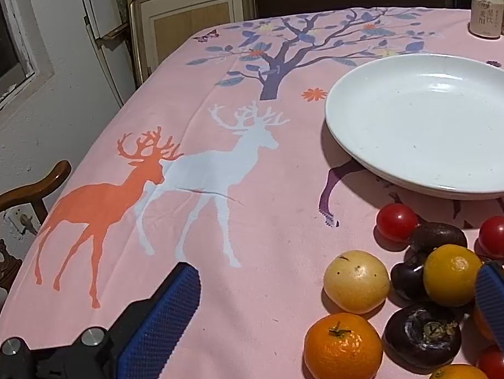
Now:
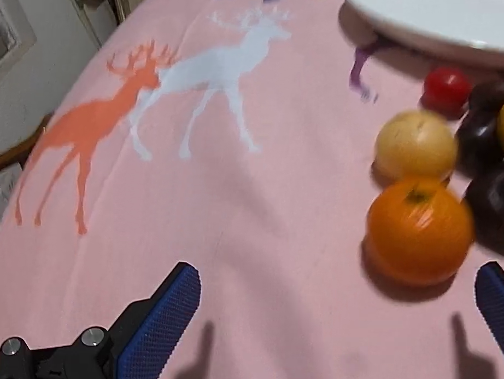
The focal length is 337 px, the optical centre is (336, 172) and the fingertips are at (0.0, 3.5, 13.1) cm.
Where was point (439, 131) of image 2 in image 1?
[375, 271]
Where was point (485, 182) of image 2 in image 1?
[405, 315]
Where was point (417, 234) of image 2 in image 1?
[335, 358]
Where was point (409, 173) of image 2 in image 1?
[345, 305]
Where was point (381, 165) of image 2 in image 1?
[327, 293]
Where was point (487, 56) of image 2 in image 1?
[442, 192]
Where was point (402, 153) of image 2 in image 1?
[340, 290]
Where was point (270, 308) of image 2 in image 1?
out of view
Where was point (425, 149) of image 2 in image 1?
[358, 288]
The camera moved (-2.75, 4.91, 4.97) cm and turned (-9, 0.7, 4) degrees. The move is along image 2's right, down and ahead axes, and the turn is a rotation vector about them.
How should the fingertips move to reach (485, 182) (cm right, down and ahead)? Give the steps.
In image 1: (405, 315)
Lens distortion: noticeable, but triangulation still works here
Corrected for the turn = (405, 315) rotated by (9, -0.7, -4) degrees = (405, 251)
Disparity in x = 405 − 485 = -80 px
Pixels from centre = 405 − 336 = 69 px
Depth = (focal length × move right − pixels from centre × move ahead) / disparity = (337 × (-2.75) − 69 × 4.97) / (-80) = (-926.75 − 342.93) / (-80) = -1269.68 / (-80) = 15.9 cm
Right of the camera ≈ 7.5 cm
Down from the camera ≈ 0.5 cm
Offset = (right, down, depth) − fingertips = (7.5, 0.5, 15.9) − (0.0, 3.5, 13.1) = (7.5, -3.0, 2.8) cm
Between the fingers? no
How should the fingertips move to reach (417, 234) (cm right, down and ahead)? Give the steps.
In image 1: (335, 358)
Lens distortion: noticeable, but triangulation still works here
Corrected for the turn = (335, 358) rotated by (9, -0.7, -4) degrees = (341, 294)
Disparity in x = 341 − 417 = -76 px
Pixels from centre = 341 − 336 = 5 px
Depth = (focal length × move right − pixels from centre × move ahead) / disparity = (337 × (-2.75) − 5 × 4.97) / (-76) = (-926.75 − 24.85) / (-76) = -951.6 / (-76) = 12.5 cm
Right of the camera = (x − centre x) × depth / focal length = (417 − 336) × 12.5 / 337 = 3.0 cm
Down from the camera = (y − centre y) × depth / focal length = (234 − 172) × 12.5 / 337 = 2.3 cm
Offset = (right, down, depth) − fingertips = (3.0, 2.3, 12.5) − (0.0, 3.5, 13.1) = (3.0, -1.2, -0.6) cm
Between the fingers? maybe
